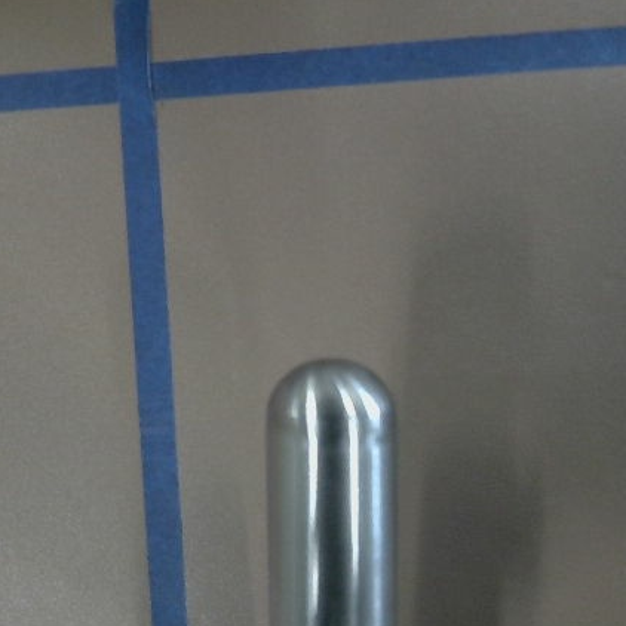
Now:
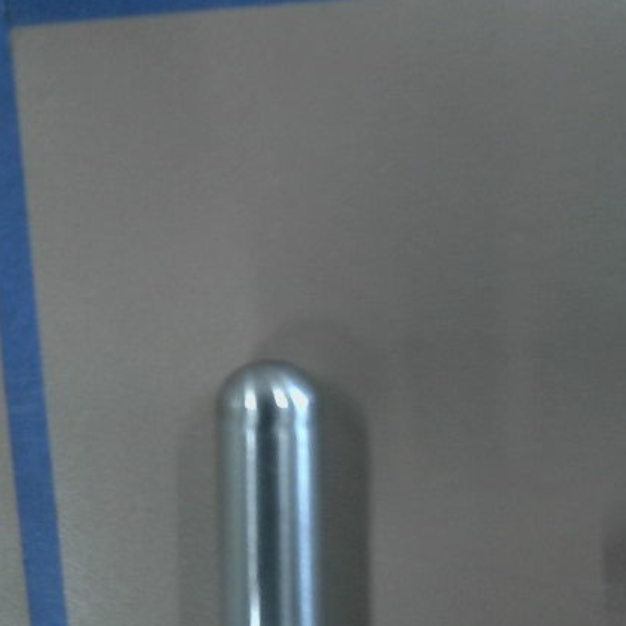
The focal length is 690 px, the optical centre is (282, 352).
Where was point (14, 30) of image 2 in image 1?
[158, 102]
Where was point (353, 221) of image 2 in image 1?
[456, 263]
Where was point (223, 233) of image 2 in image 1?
[338, 274]
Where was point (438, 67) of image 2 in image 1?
[531, 128]
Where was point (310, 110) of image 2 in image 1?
[418, 166]
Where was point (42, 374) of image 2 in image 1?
[172, 400]
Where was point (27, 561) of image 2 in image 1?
[152, 573]
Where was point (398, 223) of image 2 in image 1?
[496, 264]
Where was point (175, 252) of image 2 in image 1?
[296, 291]
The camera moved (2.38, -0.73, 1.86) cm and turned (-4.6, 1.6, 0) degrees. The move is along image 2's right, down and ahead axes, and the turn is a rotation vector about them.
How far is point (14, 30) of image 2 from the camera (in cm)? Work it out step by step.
In image 1: (158, 102)
Lens distortion: small
With the camera's turn undone = (158, 102) rotated by (4.6, -1.6, 0) degrees = (133, 36)
Disparity in x = 133 − 14 = 119 px
Pixels from centre = 133 − 282 = -149 px
Depth = (focal length × move right − pixels from centre × move ahead) ÷ disparity = (690 × 2.38 − (-149) × 1.86) ÷ 119 = (1642.2 − (-277.14)) ÷ 119 = 1919.34 ÷ 119 = 16.1 cm
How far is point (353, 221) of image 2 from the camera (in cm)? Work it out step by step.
In image 1: (456, 263)
Lens distortion: small
With the camera's turn undone = (456, 263) rotated by (4.6, -1.6, 0) degrees = (438, 207)
Disparity in x = 438 − 353 = 85 px
Pixels from centre = 438 − 282 = 156 px
Depth = (focal length × move right − pixels from centre × move ahead) ÷ disparity = (690 × 2.38 − 156 × 1.86) ÷ 85 = (1642.2 − 290.16) ÷ 85 = 1352.04 ÷ 85 = 15.9 cm
